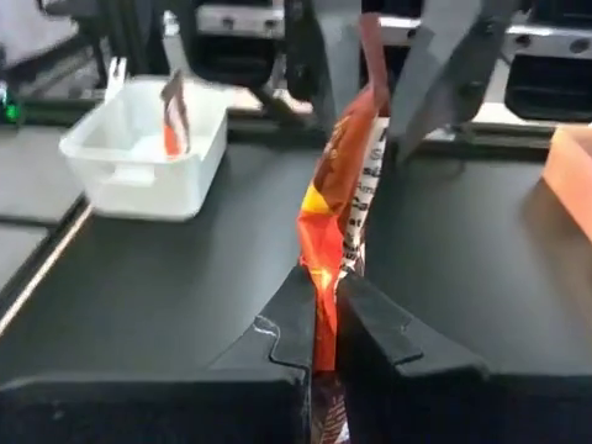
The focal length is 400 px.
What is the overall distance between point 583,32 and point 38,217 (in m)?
1.909

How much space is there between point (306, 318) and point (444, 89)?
11.2 cm

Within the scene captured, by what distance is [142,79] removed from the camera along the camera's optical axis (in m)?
0.522

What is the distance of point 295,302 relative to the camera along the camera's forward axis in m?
0.082

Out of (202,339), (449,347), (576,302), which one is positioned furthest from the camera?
(576,302)

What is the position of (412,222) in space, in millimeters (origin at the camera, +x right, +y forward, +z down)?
(128, 445, 0)

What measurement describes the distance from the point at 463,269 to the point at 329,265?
0.336 m

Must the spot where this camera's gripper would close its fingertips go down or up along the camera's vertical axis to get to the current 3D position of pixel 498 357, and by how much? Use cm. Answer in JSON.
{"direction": "down", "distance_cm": 8.8}

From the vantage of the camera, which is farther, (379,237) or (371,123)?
(379,237)

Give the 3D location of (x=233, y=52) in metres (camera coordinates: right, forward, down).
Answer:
(-0.029, 0.186, -0.079)

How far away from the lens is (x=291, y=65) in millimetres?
166

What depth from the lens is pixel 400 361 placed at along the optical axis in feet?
0.201

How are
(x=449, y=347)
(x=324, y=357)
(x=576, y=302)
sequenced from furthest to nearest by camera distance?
1. (x=576, y=302)
2. (x=324, y=357)
3. (x=449, y=347)

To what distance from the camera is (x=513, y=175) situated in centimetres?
52.6

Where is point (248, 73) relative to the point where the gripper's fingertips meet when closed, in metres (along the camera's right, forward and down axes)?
(-0.032, 0.086, -0.090)

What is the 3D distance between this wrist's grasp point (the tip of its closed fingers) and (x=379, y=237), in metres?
0.322

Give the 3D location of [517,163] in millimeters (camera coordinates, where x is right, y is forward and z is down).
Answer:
(303, 552, -80)

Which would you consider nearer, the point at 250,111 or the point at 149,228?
the point at 149,228

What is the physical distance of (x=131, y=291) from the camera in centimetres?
35.3

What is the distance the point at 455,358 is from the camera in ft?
0.200

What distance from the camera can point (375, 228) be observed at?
0.432 meters

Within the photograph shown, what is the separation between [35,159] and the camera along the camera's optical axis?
2.007 meters

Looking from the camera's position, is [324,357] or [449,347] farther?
[324,357]

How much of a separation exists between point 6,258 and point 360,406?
5.754 feet

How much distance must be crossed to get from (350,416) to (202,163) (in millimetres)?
369

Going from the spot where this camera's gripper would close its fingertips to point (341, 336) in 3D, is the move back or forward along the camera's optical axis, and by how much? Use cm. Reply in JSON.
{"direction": "back", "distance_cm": 2.0}

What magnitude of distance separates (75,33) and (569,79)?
3559 mm
